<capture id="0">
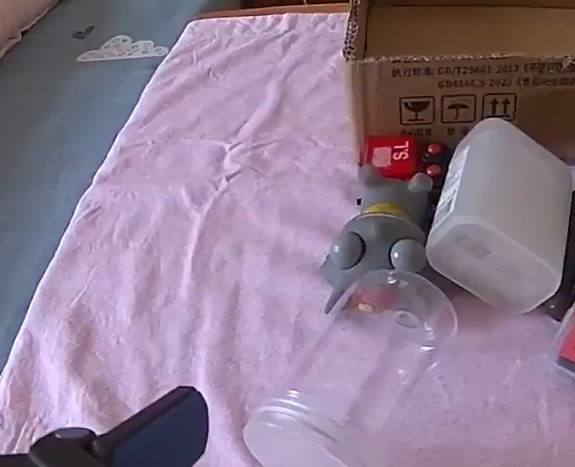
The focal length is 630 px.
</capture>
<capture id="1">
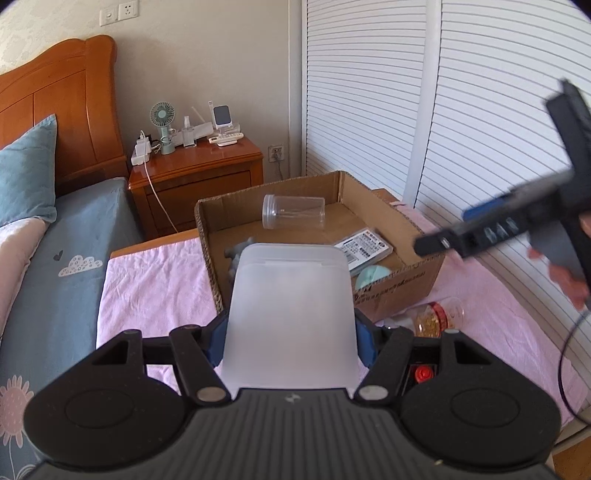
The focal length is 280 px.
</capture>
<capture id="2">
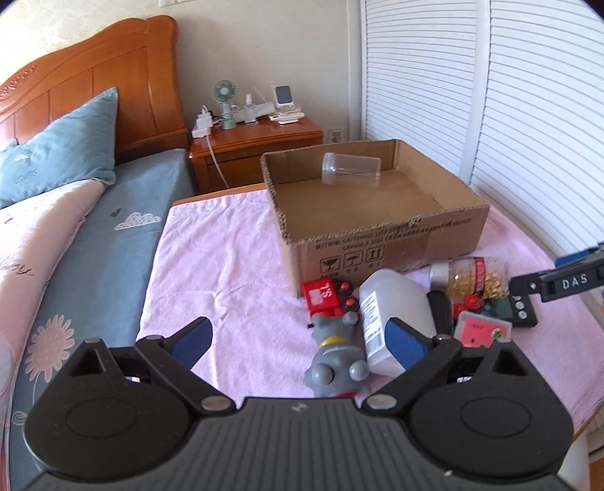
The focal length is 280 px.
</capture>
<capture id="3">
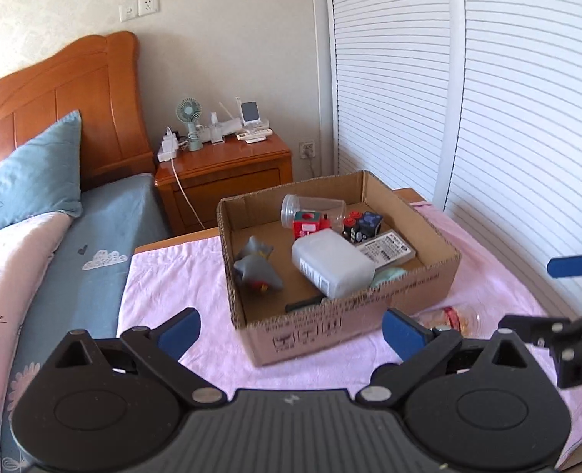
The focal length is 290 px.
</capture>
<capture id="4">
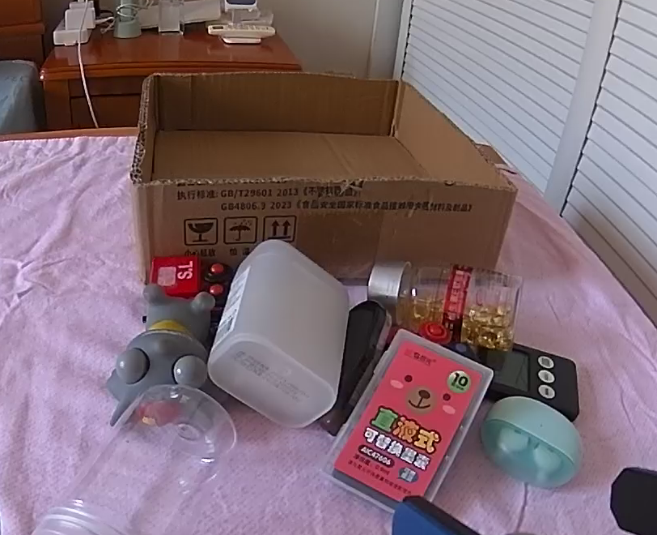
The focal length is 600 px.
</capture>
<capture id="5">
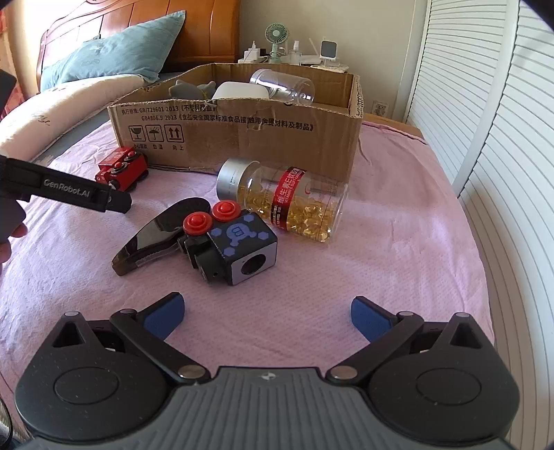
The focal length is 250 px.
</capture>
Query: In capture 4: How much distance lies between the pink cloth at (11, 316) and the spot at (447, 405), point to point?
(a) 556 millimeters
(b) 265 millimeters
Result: b
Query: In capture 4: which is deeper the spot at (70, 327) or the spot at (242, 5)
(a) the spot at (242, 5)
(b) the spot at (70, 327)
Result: a
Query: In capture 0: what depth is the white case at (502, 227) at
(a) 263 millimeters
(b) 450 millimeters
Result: a
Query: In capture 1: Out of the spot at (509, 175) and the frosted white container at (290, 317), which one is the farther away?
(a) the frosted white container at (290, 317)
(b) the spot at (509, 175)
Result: b
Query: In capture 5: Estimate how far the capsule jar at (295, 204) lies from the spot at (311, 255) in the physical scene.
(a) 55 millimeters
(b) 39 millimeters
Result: b
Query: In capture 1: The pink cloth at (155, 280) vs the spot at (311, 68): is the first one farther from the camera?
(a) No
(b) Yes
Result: a
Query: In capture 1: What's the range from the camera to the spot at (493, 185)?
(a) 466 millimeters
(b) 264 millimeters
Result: a
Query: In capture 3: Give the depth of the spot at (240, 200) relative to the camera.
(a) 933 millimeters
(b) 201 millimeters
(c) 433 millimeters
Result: c
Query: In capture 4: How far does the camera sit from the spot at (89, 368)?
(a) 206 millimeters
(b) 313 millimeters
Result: b
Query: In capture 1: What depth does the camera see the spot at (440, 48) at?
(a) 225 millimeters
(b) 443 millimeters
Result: b
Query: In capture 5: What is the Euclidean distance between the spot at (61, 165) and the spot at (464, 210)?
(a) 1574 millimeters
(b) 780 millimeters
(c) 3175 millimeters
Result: b
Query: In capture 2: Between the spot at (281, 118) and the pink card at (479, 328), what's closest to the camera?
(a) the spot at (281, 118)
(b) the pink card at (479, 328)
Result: b
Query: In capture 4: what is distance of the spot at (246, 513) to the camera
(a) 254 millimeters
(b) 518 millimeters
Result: a
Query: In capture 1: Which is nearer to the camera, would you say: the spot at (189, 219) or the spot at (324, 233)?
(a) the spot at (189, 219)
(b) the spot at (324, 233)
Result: b
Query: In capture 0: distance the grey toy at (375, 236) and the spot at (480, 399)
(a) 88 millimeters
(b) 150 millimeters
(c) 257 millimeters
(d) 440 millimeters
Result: a
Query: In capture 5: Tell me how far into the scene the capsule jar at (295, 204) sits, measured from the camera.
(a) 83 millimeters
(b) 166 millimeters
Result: b
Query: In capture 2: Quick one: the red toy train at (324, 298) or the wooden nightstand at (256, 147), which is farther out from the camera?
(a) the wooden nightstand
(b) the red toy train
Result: a
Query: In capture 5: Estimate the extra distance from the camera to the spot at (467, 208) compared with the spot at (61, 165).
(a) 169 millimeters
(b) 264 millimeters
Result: a
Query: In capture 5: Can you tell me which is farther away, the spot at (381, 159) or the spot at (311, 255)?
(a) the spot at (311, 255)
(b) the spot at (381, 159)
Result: b
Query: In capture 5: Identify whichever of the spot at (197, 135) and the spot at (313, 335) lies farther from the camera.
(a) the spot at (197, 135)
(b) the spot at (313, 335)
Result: a
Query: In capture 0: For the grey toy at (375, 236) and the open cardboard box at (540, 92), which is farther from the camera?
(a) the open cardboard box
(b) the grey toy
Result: a
